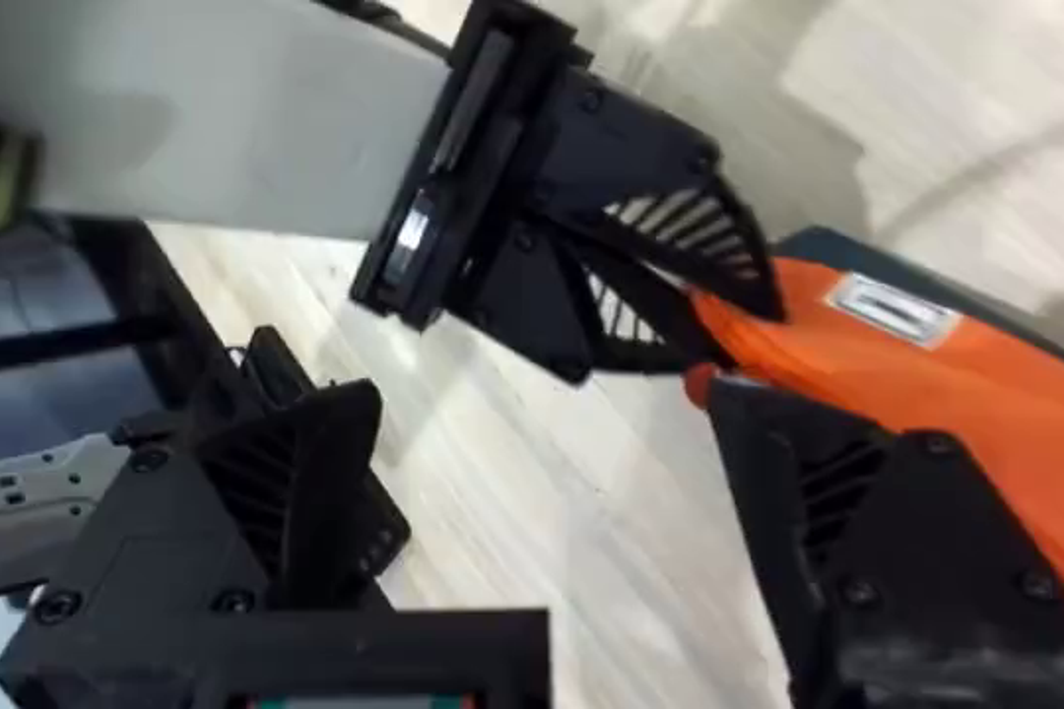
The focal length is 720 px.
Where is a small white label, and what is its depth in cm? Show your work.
Position in the image: (913, 318)
Opposite edges: (835, 288), (948, 332)
Size in pixels = √((948 − 835)² + (332 − 288)²) = 121 px
Actual size ≈ 3.8 cm
Depth = focal length × actual size / size in pixels = 720 × 3.8 / 121 = 22.6 cm
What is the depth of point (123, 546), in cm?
11.8
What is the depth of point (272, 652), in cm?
9.8
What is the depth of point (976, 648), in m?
0.098
